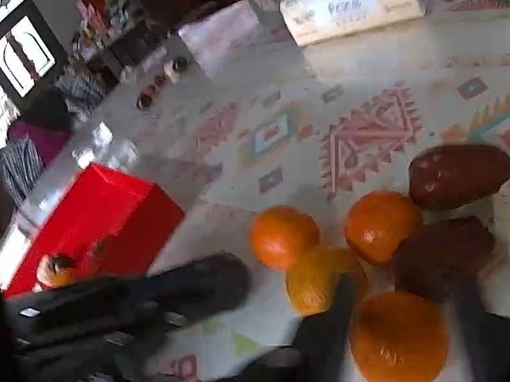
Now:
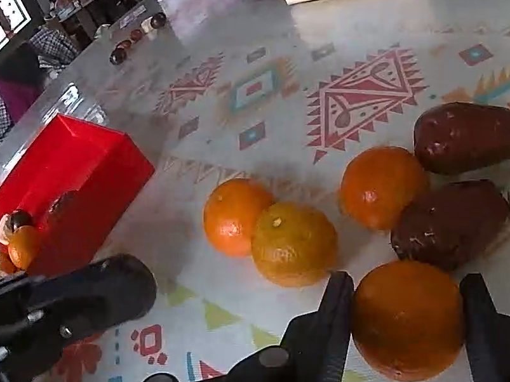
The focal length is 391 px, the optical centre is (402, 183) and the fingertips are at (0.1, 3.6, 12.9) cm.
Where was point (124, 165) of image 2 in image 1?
[155, 212]
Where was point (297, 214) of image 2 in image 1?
[312, 251]
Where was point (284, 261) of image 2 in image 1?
[298, 296]
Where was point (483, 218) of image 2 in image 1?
[470, 251]
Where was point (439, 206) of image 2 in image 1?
[428, 244]
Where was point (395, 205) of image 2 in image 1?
[392, 244]
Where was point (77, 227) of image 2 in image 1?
[115, 270]
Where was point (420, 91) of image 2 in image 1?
[419, 130]
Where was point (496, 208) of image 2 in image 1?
[482, 241]
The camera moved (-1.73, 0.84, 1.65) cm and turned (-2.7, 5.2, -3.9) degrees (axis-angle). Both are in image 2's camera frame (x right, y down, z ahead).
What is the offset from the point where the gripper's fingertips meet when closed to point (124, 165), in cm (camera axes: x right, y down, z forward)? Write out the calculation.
Match in image 1: (155, 212)
Lens distortion: too large to triangulate
Depth by eye ≈ 20.3 cm
Right of the camera ≈ -17.8 cm
Down from the camera ≈ -1.2 cm
Offset = (right, down, depth) - fingertips = (-17.8, -1.2, 20.3) - (0.1, 3.6, 12.9) = (-17.9, -4.8, 7.4) cm
If I closed now, would that point be between the fingertips? no
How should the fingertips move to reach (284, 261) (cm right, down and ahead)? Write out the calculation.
Match in image 1: (298, 296)
Lens distortion: small
Corrected for the turn = (298, 296) rotated by (2.7, -5.2, 3.9) degrees = (253, 271)
Disparity in x = 253 - 284 = -31 px
Pixels from centre = 253 - 402 = -149 px
Depth = (focal length · move right - pixels from centre · move ahead) / disparity = (391 · (-1.73) - (-149) · 1.65) / (-31) = (-676.43 - (-245.85)) / (-31) = -430.58 / (-31) = 13.9 cm
Right of the camera ≈ -4.4 cm
Down from the camera ≈ 2.9 cm
Offset = (right, down, depth) - fingertips = (-4.4, 2.9, 13.9) - (0.1, 3.6, 12.9) = (-4.5, -0.7, 1.0) cm
If I closed now, would that point be between the fingertips? maybe
